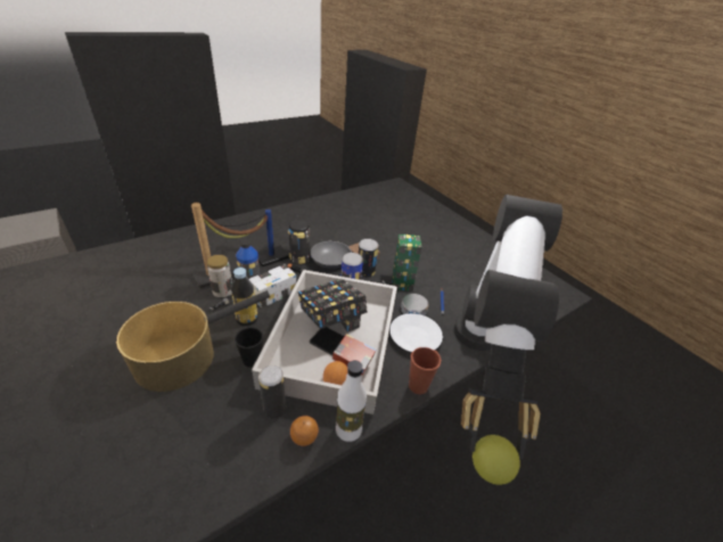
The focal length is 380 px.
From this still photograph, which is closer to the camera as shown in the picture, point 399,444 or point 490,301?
point 490,301

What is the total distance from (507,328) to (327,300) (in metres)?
0.523

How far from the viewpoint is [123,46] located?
2169mm

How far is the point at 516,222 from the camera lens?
78.0cm

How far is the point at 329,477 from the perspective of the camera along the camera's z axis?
1.636 m

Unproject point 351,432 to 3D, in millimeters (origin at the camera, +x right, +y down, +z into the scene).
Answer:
(-22, 355, 844)

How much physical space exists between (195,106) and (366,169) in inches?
49.71

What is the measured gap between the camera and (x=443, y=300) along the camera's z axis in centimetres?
126.3

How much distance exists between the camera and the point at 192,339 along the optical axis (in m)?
1.059

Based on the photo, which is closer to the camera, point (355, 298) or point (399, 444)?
point (355, 298)

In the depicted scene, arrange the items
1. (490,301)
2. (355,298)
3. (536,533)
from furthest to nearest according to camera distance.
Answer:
(536,533) → (355,298) → (490,301)

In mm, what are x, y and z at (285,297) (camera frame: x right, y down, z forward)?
(-243, 86, 1226)

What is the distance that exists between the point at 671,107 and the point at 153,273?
2.724m

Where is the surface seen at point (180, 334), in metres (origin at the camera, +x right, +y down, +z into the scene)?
(-0.505, 0.176, 1.071)

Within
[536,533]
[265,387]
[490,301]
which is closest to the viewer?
[490,301]

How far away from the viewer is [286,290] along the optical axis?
121.6cm

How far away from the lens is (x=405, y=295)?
4.193 feet

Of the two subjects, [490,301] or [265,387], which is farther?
[265,387]

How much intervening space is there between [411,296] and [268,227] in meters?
0.534

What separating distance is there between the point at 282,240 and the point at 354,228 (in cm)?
30.2

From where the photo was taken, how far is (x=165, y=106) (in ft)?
8.026

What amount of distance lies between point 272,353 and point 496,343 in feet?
1.996

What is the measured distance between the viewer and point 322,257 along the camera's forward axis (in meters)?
1.402
